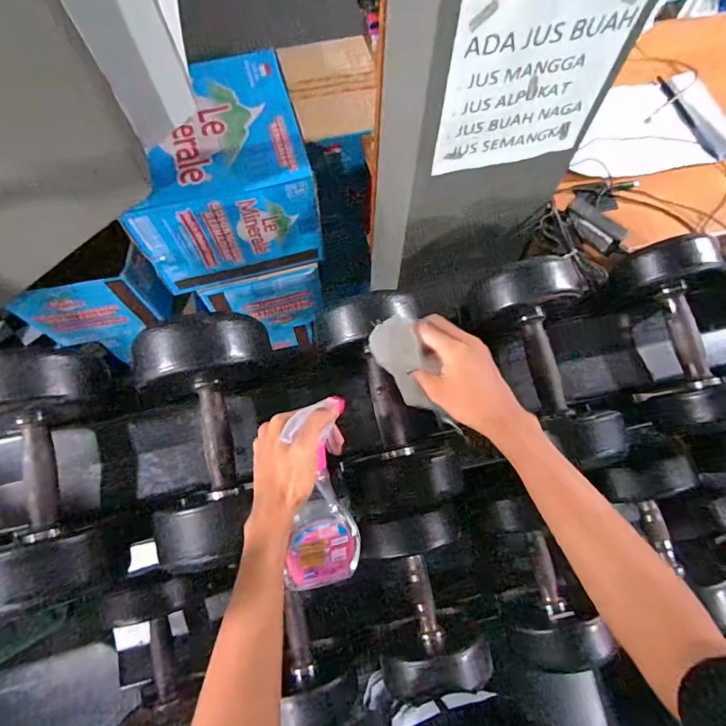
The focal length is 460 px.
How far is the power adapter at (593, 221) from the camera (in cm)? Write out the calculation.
Opposite edges: (568, 204), (620, 249)
Actual size ≈ 11.3 cm
Size in pixels = √((620 − 568)² + (249 − 204)²) = 69 px
Depth = focal length × actual size / size in pixels = 460 × 11.3 / 69 = 75.3 cm
